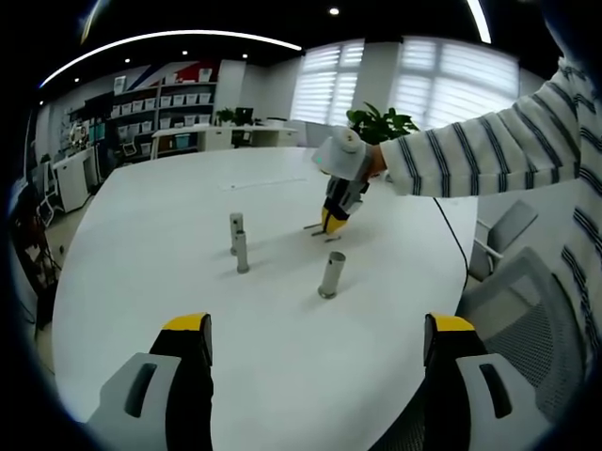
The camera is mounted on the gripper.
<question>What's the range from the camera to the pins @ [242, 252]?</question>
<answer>That's 249 mm.</answer>
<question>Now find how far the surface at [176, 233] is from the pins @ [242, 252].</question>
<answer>The distance is about 169 mm.</answer>
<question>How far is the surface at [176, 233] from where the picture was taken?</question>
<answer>I'd estimate 303 mm.</answer>
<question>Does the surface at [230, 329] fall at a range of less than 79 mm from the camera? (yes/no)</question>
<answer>no</answer>
